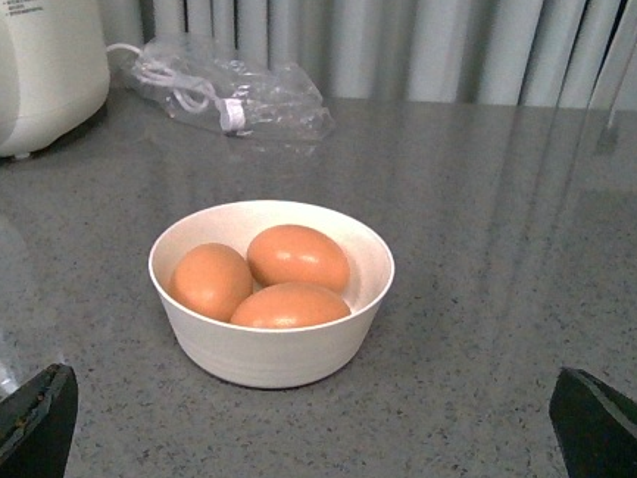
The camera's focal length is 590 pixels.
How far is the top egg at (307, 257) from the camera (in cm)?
31.5
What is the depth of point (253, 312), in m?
0.258
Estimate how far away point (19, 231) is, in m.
0.401
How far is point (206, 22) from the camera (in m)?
0.669
